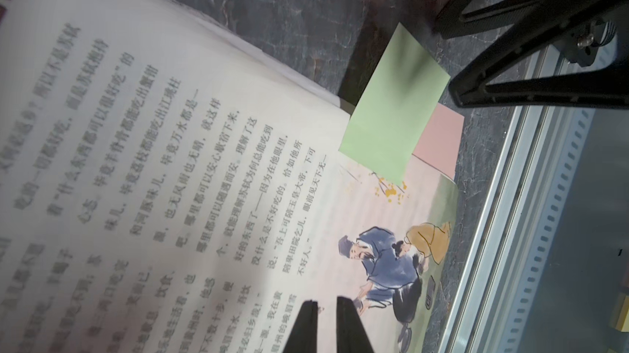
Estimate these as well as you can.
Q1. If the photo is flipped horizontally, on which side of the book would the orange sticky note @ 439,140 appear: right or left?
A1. Left

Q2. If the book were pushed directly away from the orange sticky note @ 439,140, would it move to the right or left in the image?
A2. Left

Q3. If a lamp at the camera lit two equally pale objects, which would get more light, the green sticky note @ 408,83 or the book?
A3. The book

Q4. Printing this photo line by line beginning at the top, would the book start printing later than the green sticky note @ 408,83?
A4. Yes

